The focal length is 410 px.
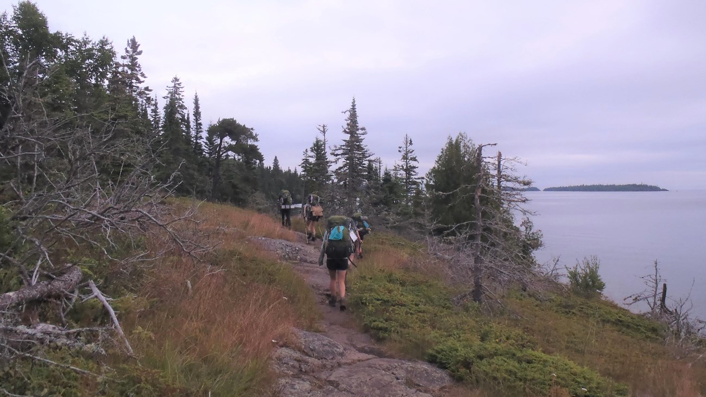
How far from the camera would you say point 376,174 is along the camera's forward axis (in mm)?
43969

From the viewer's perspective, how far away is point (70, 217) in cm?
404

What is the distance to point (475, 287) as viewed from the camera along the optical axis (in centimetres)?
874

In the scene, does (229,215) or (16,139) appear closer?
(16,139)

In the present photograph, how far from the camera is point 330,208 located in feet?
90.6

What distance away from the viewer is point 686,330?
41.8 ft

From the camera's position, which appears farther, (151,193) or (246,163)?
(246,163)

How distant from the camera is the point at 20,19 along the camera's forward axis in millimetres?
17422

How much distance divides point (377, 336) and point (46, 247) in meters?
4.34

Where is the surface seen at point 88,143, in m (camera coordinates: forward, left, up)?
(6.86, 4.41, 0.91)

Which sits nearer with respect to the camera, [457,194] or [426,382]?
[426,382]

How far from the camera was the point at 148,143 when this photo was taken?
6.23 meters

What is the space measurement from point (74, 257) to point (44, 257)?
1.64 feet

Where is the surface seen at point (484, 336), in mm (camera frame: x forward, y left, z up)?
(6348, -2021, -2125)

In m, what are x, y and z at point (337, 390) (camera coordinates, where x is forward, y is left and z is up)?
(4.01, 0.15, -1.87)

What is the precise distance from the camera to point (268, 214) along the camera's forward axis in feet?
66.8

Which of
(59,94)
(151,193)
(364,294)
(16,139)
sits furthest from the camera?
(59,94)

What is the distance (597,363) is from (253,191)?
117 feet

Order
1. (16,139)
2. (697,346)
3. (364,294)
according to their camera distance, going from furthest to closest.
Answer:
(697,346) → (364,294) → (16,139)

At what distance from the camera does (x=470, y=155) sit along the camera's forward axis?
1000cm

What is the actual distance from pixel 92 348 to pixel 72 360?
0.17m

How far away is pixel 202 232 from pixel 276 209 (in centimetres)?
2392

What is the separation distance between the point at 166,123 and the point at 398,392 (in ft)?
120
